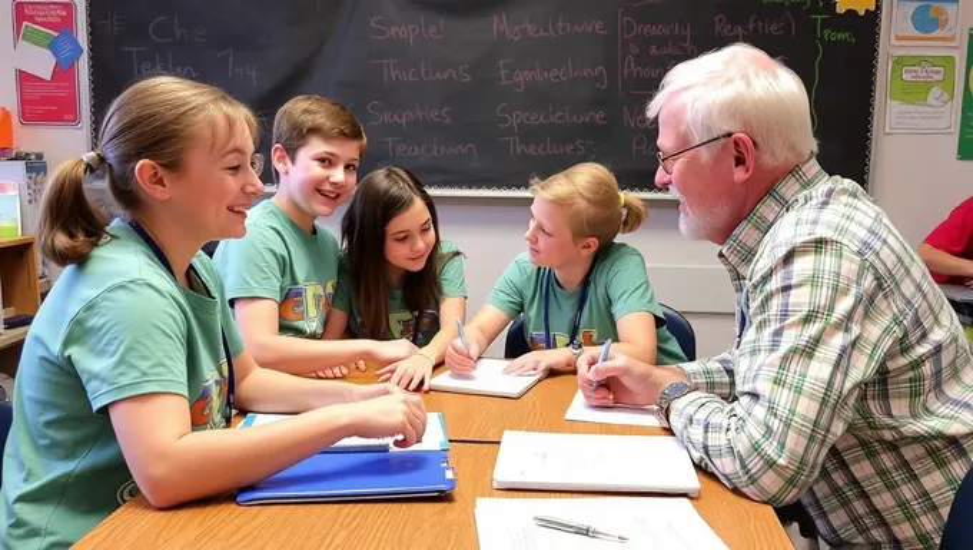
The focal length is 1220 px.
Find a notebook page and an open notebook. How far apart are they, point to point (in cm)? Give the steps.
Notebook page: at (594, 463), depth ≈ 156.5 cm
Open notebook: at (371, 444), depth ≈ 160.4 cm
Offset across the image ≈ 29.0 cm
Depth offset = 160.4 − 156.5 = 3.9 cm
Distance = √(offset across the image² + depth offset²) = √(29.0² + 3.9²) = 29.3 cm
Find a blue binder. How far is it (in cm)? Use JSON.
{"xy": [354, 477], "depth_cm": 149.8}
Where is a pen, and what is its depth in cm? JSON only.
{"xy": [577, 529], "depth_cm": 137.2}
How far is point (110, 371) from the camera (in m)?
1.40
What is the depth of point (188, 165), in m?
1.56
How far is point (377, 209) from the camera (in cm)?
243.6
